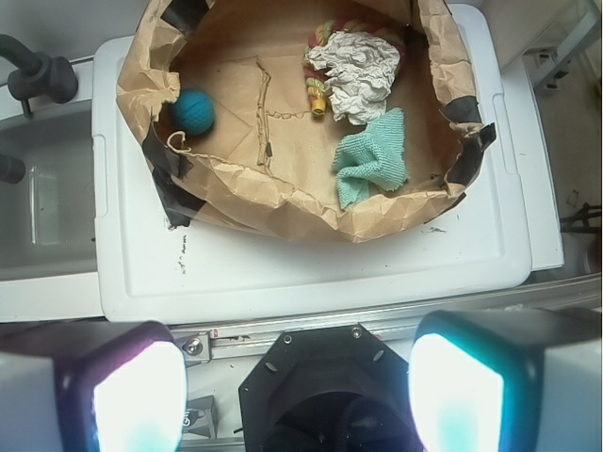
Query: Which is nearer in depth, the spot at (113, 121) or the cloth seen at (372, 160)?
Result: cloth seen at (372, 160)
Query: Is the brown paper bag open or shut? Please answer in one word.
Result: Open
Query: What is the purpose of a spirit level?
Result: A spirit level is used to check whether a surface is horizontal or vertical.
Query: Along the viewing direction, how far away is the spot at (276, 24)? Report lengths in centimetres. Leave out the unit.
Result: 30.3
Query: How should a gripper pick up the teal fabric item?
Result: Pinch a raised fold and lift gently.
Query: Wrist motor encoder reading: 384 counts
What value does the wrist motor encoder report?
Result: The wrist motor encoder reports 384 counts.
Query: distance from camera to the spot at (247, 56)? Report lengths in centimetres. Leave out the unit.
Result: 30.9
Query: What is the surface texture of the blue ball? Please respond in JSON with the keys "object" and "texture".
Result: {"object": "blue ball", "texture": "bumpy"}
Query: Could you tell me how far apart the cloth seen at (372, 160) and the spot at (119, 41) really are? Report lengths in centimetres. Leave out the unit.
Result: 29.2
